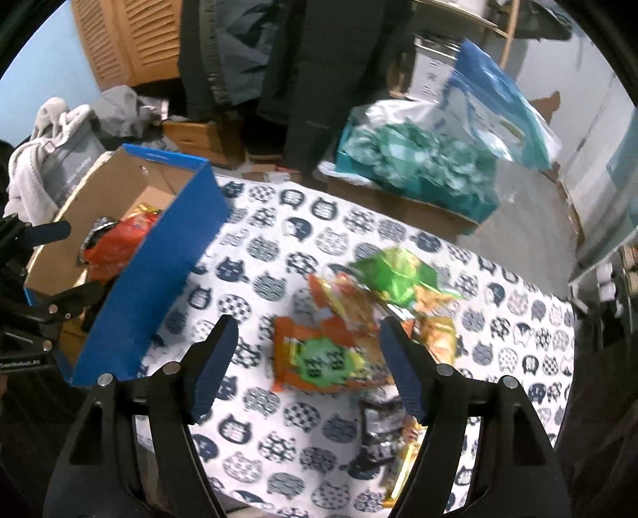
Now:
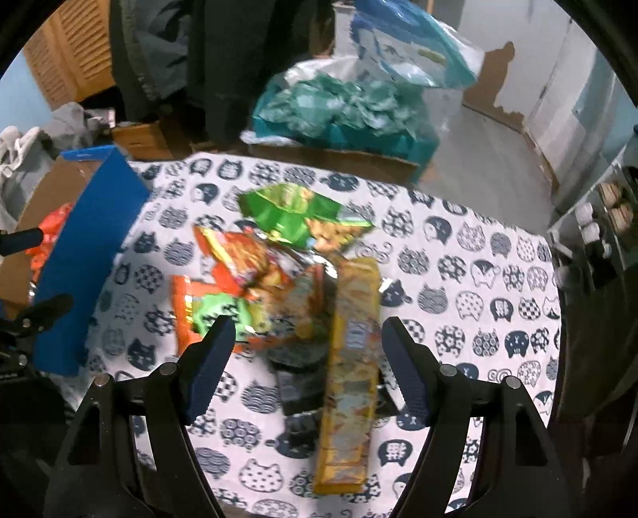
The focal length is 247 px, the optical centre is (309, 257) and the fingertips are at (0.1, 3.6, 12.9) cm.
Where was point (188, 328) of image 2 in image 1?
[287, 367]
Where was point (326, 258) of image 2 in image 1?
[417, 316]
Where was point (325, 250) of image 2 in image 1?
[422, 312]
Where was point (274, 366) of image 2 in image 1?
[361, 404]
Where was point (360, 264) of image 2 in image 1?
[444, 325]
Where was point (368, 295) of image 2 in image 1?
[446, 351]
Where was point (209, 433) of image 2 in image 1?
[288, 459]
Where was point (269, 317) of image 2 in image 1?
[369, 365]
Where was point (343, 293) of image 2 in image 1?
[431, 349]
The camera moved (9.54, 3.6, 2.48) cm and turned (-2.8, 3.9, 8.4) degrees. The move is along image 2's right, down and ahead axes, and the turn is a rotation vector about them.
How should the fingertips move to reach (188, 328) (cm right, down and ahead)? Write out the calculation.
Same point in image 1: (287, 367)
Lens distortion: too large to triangulate
Depth by eye: about 21.3 cm
Right of the camera: about -11.8 cm
Down from the camera: about 6.9 cm
From the fingertips = (right, down, depth) - fingertips = (-11.8, 6.9, 21.3) - (0.1, 3.6, 12.9) = (-11.9, 3.3, 8.4) cm
Between the fingers? no
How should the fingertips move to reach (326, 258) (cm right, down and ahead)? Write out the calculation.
Same point in image 1: (417, 316)
Lens distortion: too large to triangulate
Depth by eye: about 25.3 cm
Right of the camera = (x - centre x) * depth / focal length = (326 - 309) * 25.3 / 247 = 1.7 cm
Down from the camera = (y - centre y) * depth / focal length = (258 - 257) * 25.3 / 247 = 0.1 cm
From the fingertips = (right, down, depth) - fingertips = (1.7, 0.1, 25.3) - (0.1, 3.6, 12.9) = (1.6, -3.5, 12.4) cm
Between the fingers? no
